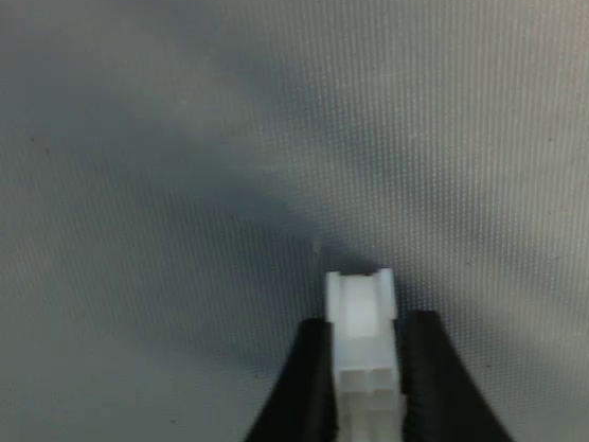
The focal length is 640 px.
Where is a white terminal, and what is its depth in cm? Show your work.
Position in the image: (361, 301)
Opposite edges: (333, 359), (395, 354)
Size in the image = sqrt((395 - 333)**2 + (359 - 354)**2) = 62 px
Physical size ~ 1.0 cm
Depth = focal length * physical size / size in the image = 640 * 1.0 / 62 = 10.3 cm
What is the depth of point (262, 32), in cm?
9.9
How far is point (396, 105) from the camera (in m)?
0.104
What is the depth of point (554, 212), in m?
0.112
